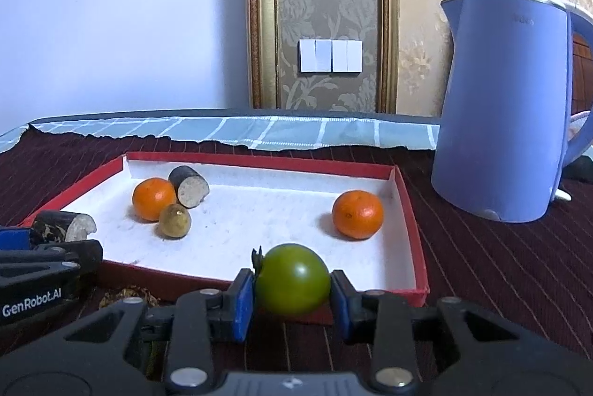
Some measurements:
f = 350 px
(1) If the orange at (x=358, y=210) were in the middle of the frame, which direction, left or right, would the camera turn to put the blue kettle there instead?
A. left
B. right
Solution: B
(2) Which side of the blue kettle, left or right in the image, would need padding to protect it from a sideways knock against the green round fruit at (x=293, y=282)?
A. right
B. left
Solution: B
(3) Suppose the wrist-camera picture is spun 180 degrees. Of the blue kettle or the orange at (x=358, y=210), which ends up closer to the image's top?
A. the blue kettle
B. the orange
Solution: B
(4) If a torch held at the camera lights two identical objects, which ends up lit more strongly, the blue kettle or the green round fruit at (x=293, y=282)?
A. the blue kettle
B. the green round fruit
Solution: B
